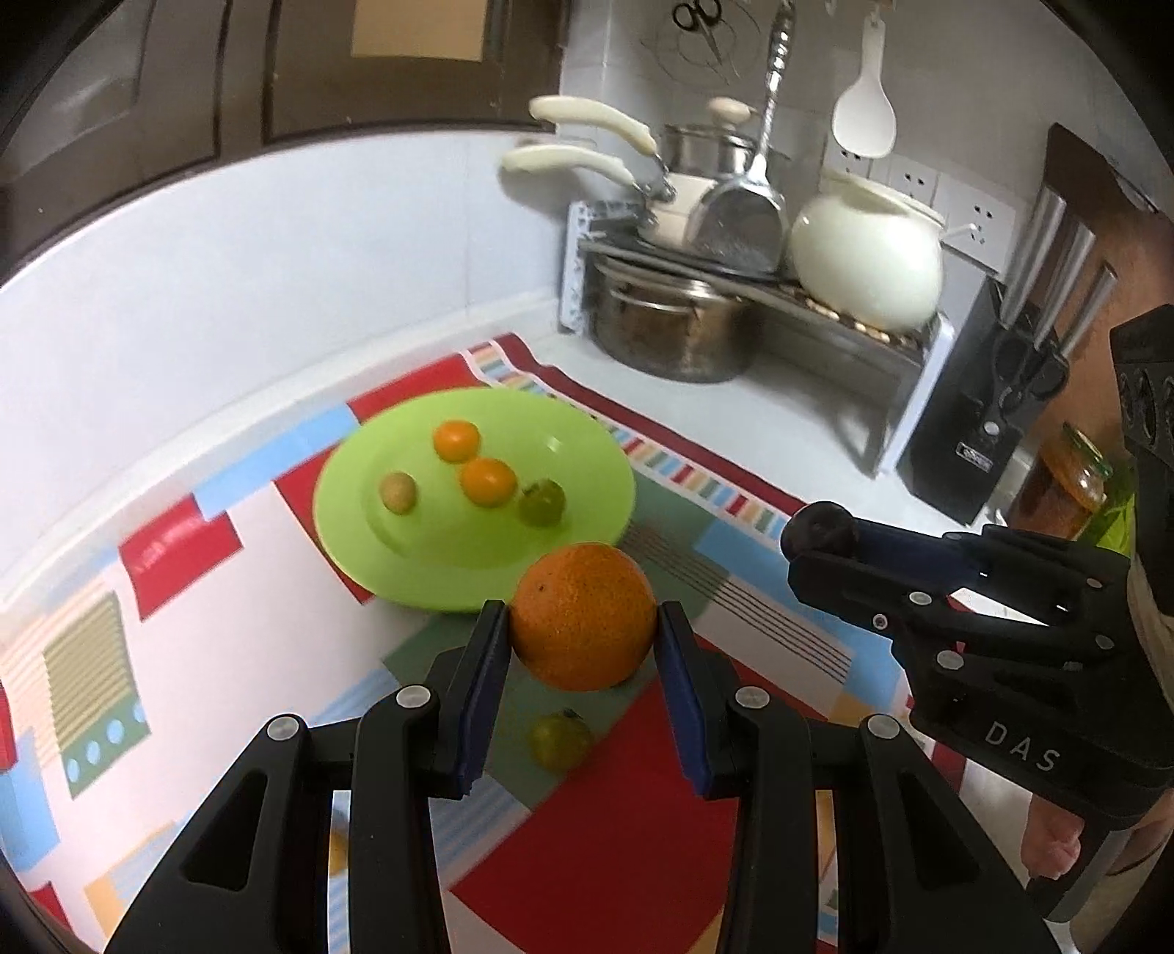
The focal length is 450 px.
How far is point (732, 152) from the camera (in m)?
0.323
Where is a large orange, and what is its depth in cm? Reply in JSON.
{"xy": [585, 604], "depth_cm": 10.3}
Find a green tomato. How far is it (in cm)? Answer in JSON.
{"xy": [560, 740], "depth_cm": 17.0}
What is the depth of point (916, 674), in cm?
7.9
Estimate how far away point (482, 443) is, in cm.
34.1
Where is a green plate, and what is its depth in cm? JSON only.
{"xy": [454, 555], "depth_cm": 26.1}
